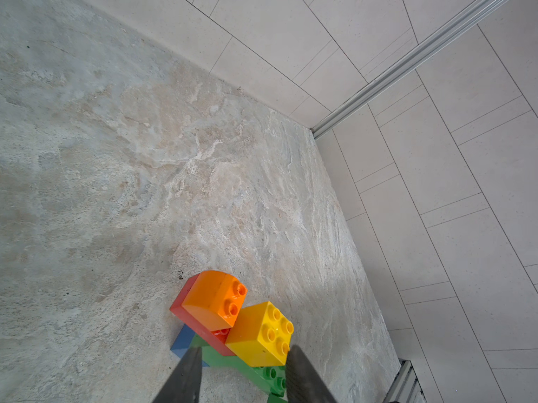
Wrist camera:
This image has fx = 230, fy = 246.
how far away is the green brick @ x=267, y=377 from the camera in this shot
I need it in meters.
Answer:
Somewhere near 0.204 meters.
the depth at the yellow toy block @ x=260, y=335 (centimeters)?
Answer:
The depth is 16.6 centimeters.
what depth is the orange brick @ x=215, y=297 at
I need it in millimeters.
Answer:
Somewhere near 167 millimeters.
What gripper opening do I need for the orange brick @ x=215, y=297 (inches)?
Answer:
Approximately 1.6 inches.
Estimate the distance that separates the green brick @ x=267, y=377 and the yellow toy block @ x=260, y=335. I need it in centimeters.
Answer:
It comes to 6.5 centimeters.
